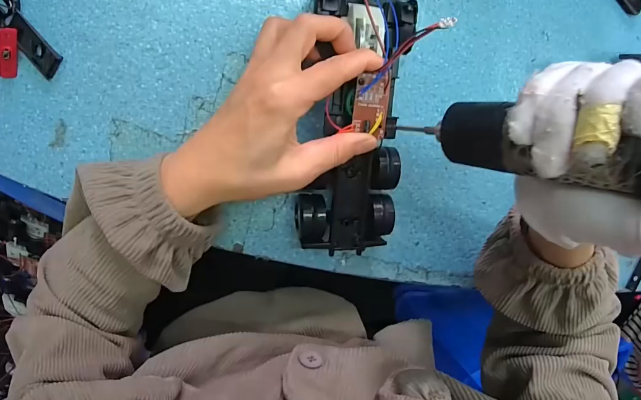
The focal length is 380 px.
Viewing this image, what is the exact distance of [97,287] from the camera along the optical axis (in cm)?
23.4

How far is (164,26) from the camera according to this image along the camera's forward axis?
0.24 m

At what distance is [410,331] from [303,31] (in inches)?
13.35

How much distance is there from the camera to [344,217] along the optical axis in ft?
0.94

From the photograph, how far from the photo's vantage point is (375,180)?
0.28m

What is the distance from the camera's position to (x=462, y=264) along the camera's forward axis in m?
0.35

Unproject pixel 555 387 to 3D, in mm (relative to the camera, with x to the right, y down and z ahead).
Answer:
(154, 138, 204)

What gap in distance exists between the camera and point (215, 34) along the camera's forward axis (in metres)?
0.25

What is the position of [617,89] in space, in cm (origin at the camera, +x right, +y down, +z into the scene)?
(10.9, -3.7, 10.4)

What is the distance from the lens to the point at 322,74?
204 mm

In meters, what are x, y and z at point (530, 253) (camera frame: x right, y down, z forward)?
(0.135, 0.039, 0.222)

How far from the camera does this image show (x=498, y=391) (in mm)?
247

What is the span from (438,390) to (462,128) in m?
0.16

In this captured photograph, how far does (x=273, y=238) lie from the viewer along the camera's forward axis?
0.991 feet
